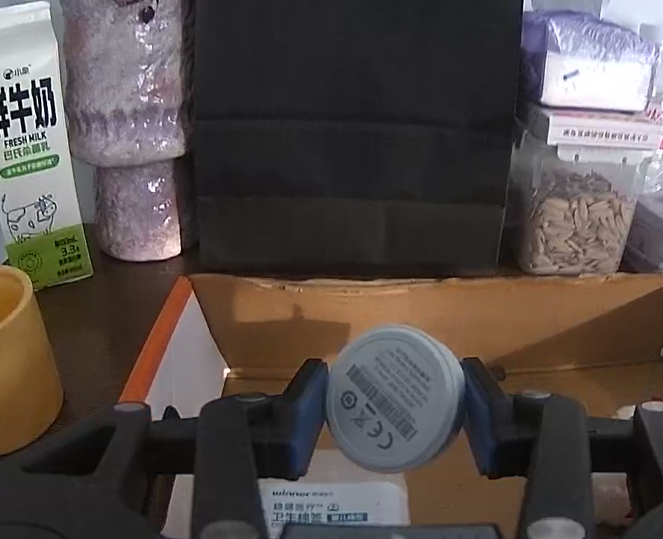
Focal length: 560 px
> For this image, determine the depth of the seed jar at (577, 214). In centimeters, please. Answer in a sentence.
The distance between the lens and the seed jar at (577, 214) is 42.8 cm.
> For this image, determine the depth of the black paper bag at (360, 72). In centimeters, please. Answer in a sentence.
The distance between the lens and the black paper bag at (360, 72) is 40.2 cm.
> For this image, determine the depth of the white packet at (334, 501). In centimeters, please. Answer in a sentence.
The distance between the lens and the white packet at (334, 501) is 20.1 cm.
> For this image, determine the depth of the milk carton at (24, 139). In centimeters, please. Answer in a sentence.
The distance between the lens and the milk carton at (24, 139) is 38.1 cm.
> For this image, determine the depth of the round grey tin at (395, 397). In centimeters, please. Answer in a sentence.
The distance between the lens and the round grey tin at (395, 397) is 13.0 cm.
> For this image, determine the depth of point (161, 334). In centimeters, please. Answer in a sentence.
The distance between the lens and point (161, 334) is 26.2 cm.
